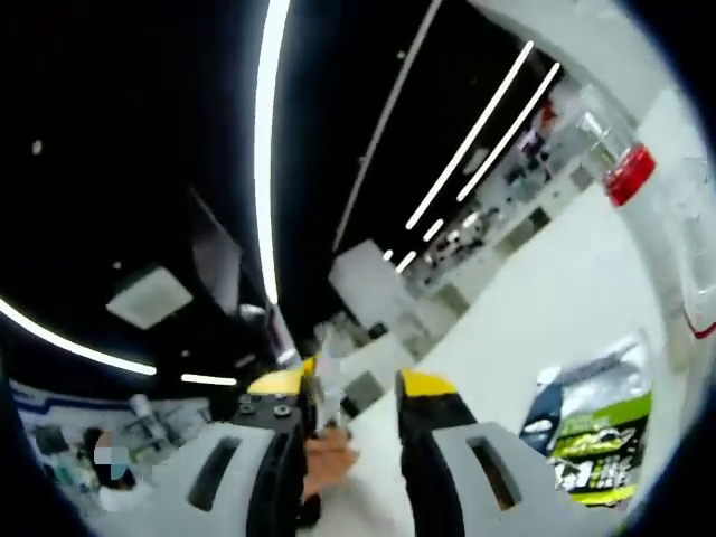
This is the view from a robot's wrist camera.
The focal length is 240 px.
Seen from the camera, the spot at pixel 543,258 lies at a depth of 461mm.
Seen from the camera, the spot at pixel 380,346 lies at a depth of 1980mm.
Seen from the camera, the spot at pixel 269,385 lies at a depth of 91mm.
